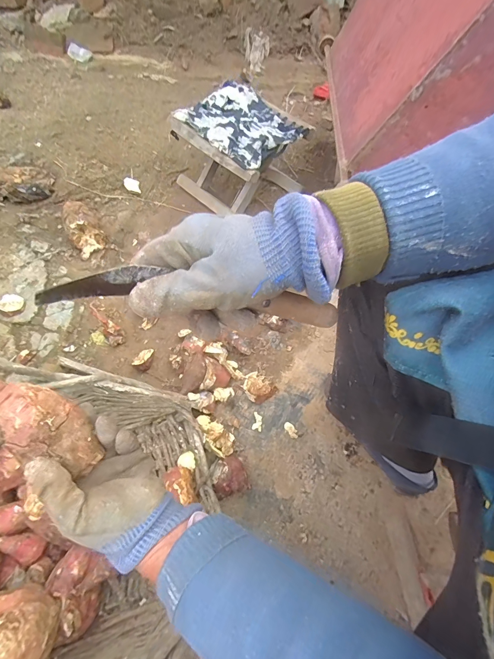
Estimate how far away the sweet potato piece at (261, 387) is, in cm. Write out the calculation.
Opposite edges: (247, 374), (269, 398)
Actual size ≈ 6.6 cm
Size in pixels = sqrt((269 - 247)^2 + (398 - 374)^2) = 33 px
Focal length ≈ 330 px
Depth = focal length * actual size / size in pixels = 330 * 6.6 / 33 = 66.0 cm
